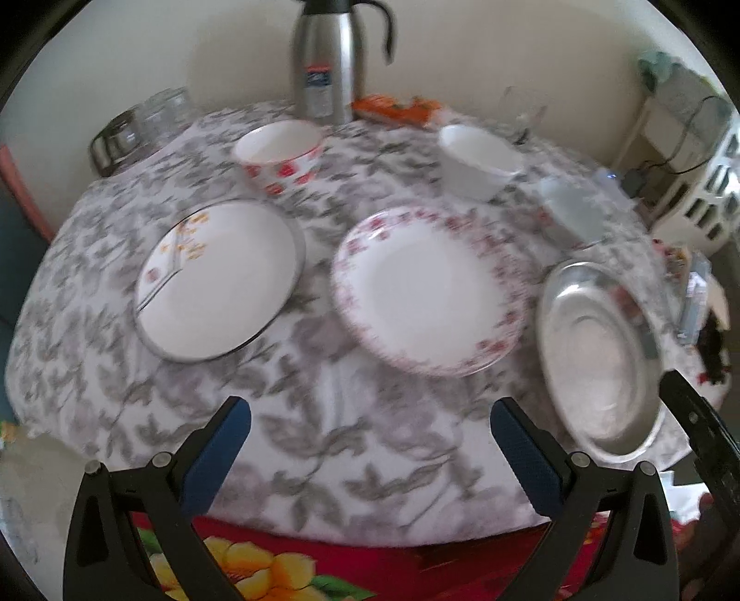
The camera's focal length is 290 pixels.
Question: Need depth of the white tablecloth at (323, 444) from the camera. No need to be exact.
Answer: Approx. 0.20 meters.

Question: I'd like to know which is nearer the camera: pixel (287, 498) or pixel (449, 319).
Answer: Pixel (287, 498).

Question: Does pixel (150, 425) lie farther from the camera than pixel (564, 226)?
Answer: No.

